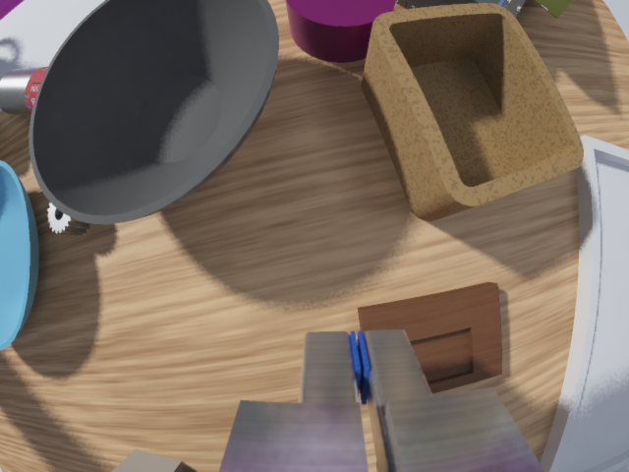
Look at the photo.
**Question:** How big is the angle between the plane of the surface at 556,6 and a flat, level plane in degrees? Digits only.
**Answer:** 74

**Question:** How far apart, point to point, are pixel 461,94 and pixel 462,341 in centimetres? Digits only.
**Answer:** 11.8

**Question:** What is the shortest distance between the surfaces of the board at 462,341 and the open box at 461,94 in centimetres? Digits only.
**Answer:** 3.3

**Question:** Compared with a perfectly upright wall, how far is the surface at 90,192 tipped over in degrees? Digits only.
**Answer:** 31

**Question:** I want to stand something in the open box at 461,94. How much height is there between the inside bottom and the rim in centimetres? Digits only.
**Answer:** 3.9

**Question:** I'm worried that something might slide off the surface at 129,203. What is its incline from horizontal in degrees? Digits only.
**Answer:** 58

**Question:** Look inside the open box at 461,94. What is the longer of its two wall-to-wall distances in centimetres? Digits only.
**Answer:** 6.8

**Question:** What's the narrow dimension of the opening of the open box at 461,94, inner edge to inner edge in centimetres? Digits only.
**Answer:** 5.9

